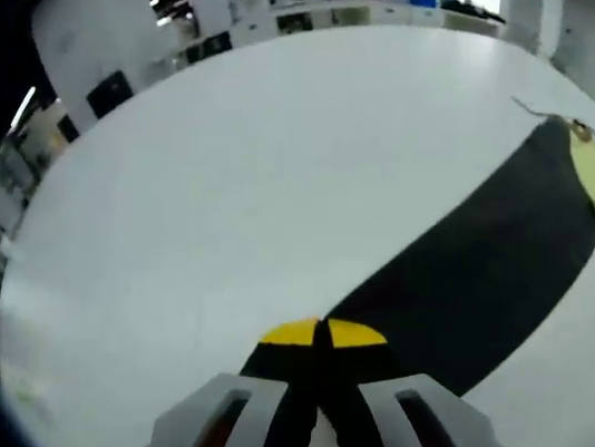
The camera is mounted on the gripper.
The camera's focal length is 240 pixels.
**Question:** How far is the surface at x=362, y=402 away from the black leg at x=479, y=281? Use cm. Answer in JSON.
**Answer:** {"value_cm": 11.2}

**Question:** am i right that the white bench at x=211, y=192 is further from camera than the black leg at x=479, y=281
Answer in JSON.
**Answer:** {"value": true}

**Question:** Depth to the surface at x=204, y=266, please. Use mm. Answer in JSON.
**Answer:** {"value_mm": 162}

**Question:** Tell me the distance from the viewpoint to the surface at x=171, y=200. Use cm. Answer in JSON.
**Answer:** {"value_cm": 21.4}

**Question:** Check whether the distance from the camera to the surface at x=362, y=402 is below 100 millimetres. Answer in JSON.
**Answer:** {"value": true}

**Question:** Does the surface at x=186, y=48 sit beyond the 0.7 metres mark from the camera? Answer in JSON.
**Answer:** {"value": true}

